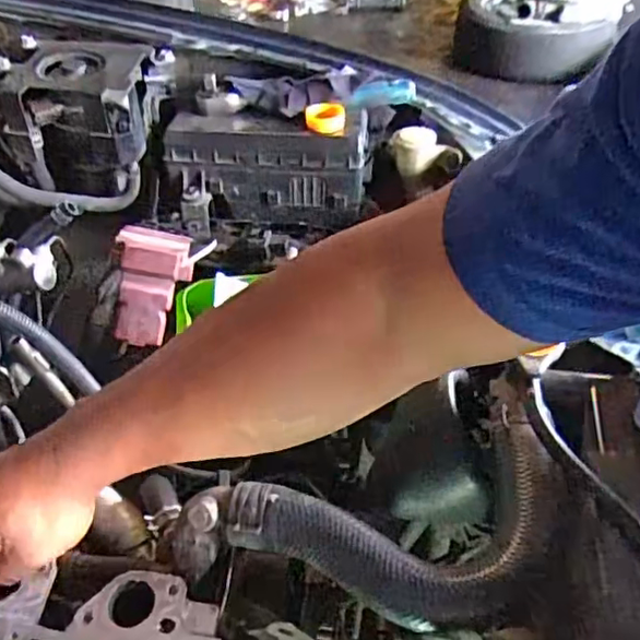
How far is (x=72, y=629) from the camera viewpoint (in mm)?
402

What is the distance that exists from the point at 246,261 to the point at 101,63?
11.27 inches

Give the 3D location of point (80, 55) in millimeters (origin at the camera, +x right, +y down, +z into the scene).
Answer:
(-282, -308, 728)

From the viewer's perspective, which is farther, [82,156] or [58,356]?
[82,156]

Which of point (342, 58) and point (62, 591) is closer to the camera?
point (62, 591)

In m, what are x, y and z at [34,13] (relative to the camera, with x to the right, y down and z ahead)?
(-0.348, -0.370, 0.751)

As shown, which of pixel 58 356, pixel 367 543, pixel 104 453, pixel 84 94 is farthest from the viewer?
pixel 84 94

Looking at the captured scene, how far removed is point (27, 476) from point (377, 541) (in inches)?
8.87

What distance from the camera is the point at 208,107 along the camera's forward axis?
0.727 metres

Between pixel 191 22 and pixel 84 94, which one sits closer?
pixel 84 94

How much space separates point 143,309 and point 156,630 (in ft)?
0.999

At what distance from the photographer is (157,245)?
63.3 cm

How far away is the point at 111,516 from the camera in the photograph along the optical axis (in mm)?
504

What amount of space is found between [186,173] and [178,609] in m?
0.488

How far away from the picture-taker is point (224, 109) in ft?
2.383

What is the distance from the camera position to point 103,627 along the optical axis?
15.83 inches

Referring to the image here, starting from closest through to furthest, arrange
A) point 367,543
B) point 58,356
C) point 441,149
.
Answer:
point 367,543
point 58,356
point 441,149

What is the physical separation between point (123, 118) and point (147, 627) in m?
0.520

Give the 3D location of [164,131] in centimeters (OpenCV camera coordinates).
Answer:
(-18.0, -21.3, 71.8)

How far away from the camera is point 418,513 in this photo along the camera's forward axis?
20.82 inches

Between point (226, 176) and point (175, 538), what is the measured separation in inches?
16.82

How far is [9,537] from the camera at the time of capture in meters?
0.375

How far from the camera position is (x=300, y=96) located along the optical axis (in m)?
0.710
